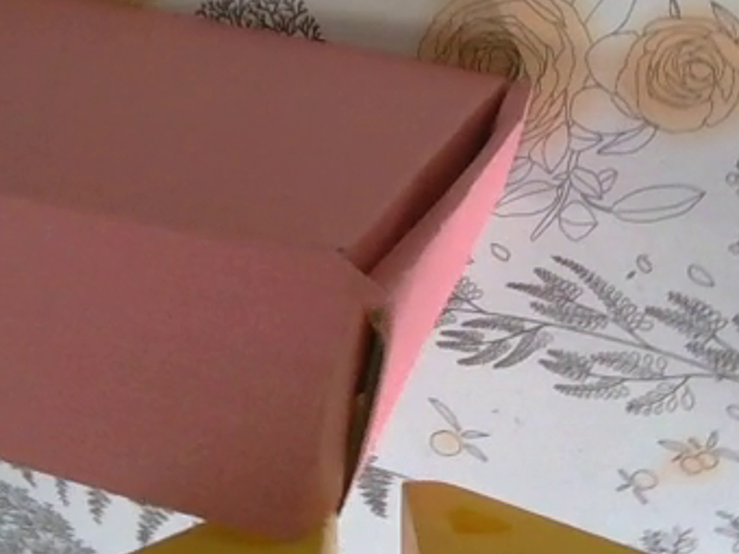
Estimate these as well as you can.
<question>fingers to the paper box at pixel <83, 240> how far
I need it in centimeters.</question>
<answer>4.4</answer>
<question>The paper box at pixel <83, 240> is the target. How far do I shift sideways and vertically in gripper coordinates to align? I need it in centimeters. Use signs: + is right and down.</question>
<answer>-2.8, -3.3</answer>
